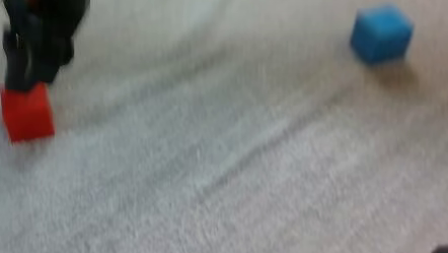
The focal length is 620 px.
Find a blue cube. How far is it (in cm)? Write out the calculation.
Pixel: (381, 33)
Edges: (376, 8), (386, 61)
Apparent size = √((386 - 376)² + (61 - 8)²) = 54 px
Real size ≈ 5.2 cm
Distance from the camera = focal length × real size / apparent size = 620 × 5.2 / 54 = 59.7 cm
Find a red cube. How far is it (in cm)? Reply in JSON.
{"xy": [27, 116], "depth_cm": 50.6}
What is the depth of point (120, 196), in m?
0.502
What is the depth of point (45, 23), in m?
0.427
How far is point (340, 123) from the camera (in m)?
0.550
